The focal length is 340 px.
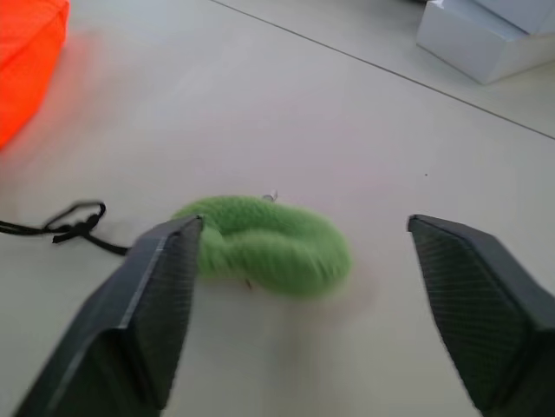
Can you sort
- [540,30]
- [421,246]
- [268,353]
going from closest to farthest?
[421,246] → [268,353] → [540,30]

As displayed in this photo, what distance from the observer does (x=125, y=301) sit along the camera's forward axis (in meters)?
0.06

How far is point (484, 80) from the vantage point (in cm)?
26.4

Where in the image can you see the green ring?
[264,244]

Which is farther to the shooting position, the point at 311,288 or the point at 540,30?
the point at 540,30

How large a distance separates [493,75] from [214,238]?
0.26 metres

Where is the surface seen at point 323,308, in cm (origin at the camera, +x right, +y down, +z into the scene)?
(2.0, 4.1, 13.7)

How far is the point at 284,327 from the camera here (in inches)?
5.20

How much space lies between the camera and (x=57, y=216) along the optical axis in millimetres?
171

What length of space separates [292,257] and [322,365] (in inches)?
1.60

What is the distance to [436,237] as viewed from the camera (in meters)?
0.09

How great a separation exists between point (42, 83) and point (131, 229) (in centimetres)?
15.3

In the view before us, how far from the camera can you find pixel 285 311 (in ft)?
0.45

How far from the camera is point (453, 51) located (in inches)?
10.68

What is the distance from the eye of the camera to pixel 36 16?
9.73 inches

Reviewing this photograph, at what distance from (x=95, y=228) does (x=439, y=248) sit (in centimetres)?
15.4

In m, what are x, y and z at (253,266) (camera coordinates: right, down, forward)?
(-0.008, 0.023, 0.138)

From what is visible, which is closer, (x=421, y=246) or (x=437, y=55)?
(x=421, y=246)
